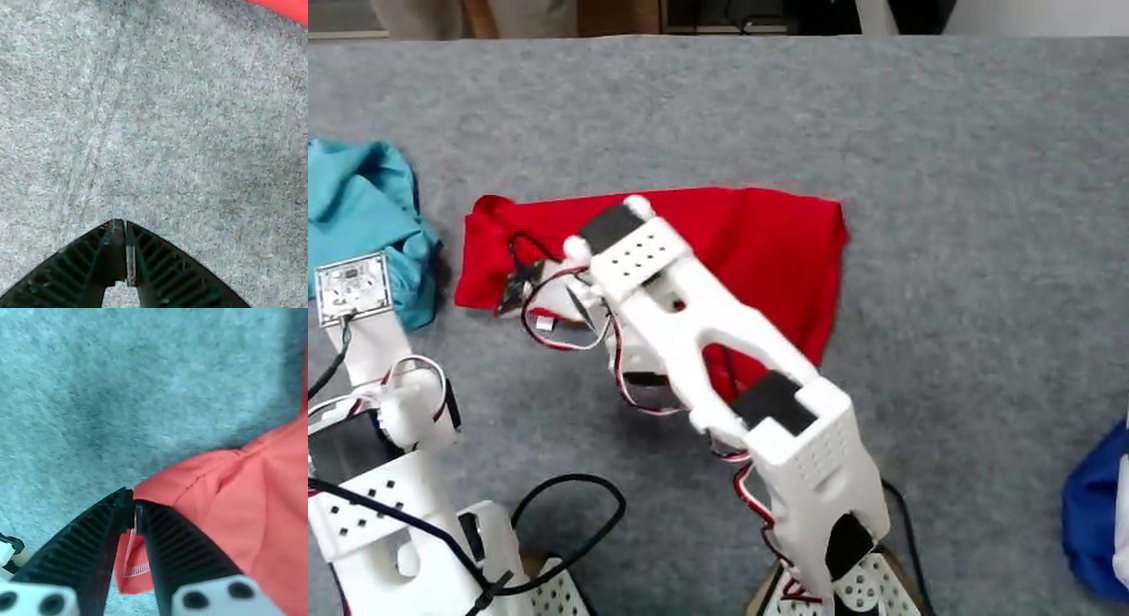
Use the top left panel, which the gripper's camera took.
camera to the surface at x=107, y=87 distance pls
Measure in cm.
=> approx. 20.4 cm
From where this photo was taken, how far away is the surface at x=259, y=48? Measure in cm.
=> approx. 20.1 cm
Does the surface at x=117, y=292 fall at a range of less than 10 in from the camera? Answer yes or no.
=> yes
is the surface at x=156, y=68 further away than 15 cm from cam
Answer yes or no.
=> yes
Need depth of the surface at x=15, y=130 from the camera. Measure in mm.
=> approx. 207 mm
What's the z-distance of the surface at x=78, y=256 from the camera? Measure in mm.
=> approx. 113 mm
